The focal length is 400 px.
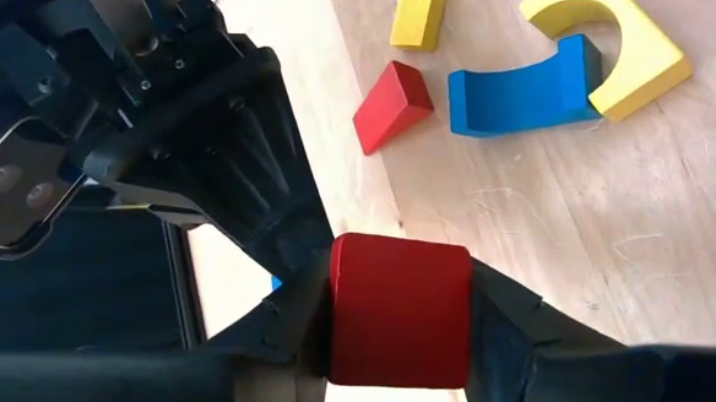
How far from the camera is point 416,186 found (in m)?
0.242

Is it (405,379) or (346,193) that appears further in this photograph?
(346,193)

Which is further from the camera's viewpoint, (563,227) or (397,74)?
(397,74)

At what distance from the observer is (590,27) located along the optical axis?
6.94 inches

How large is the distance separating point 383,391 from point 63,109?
0.237 meters

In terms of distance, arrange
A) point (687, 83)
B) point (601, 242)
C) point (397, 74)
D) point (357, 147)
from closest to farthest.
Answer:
1. point (687, 83)
2. point (601, 242)
3. point (397, 74)
4. point (357, 147)

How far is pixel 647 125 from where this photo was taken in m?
0.163

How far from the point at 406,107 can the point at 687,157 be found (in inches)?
4.88

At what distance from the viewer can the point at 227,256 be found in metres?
0.399

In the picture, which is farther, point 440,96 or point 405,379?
point 440,96

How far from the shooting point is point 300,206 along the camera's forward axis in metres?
0.123

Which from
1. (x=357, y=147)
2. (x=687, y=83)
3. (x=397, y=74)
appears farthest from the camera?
(x=357, y=147)

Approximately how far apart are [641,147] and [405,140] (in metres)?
0.122

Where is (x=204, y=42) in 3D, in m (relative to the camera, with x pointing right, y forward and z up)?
(-0.043, 0.110, 0.044)

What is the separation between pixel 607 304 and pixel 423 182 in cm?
11.1

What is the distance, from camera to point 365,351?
0.076 metres

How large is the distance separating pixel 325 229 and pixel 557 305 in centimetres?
12.8

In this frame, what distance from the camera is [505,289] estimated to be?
0.259 ft

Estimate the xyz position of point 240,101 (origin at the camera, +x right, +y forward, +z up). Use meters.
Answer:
(-0.034, 0.115, 0.029)

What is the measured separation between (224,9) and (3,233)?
1.088 feet

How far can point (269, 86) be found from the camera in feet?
0.388

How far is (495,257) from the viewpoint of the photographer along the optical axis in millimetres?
208

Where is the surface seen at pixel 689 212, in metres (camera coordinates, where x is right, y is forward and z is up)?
(0.129, 0.155, -0.005)
